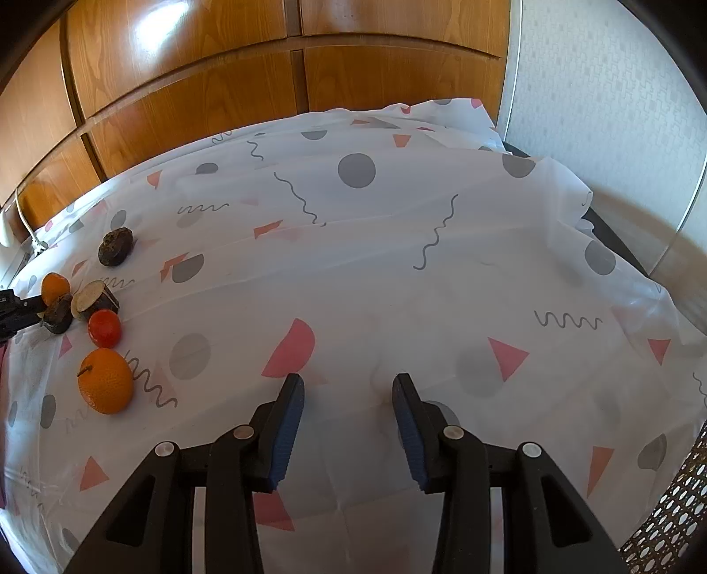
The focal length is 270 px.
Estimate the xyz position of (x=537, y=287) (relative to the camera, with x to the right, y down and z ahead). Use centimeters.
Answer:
(13.4, -1.5, 15.8)

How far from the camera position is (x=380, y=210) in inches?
8.05

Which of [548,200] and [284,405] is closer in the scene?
[284,405]

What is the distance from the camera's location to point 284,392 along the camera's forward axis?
9.8 centimetres

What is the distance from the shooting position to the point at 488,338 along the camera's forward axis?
13.8 cm

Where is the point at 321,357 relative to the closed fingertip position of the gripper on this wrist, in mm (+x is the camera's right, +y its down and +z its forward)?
(-14, -12, 6)

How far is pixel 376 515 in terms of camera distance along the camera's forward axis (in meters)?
0.089

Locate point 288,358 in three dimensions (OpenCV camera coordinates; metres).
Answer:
(-0.030, 0.026, 0.136)

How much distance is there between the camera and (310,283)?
16.5cm

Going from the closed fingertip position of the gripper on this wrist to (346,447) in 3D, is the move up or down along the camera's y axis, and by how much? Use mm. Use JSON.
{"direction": "down", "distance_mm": 24}

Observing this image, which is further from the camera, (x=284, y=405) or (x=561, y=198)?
(x=561, y=198)

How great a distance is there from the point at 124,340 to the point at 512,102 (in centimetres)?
66.0

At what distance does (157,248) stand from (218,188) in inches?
3.60

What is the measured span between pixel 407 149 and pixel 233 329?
182 millimetres

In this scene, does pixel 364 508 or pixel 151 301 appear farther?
pixel 151 301

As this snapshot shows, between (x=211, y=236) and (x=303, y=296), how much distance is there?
115 millimetres

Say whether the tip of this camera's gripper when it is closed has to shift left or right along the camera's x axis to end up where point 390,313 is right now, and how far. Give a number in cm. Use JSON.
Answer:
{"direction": "right", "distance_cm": 2.3}

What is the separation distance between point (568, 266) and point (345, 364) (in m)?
0.195

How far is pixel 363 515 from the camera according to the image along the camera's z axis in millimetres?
89

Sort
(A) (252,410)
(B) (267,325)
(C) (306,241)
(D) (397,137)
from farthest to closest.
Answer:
1. (D) (397,137)
2. (C) (306,241)
3. (B) (267,325)
4. (A) (252,410)

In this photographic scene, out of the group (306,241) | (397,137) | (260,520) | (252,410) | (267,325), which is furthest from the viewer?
(397,137)

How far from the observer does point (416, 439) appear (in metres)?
0.076

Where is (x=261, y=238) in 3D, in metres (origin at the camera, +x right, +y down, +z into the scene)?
(-0.065, -0.053, 0.195)

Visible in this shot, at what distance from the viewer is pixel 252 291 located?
164 millimetres

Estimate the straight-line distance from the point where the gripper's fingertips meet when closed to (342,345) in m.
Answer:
0.020

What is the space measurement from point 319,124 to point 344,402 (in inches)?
15.27

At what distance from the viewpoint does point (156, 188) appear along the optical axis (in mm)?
248
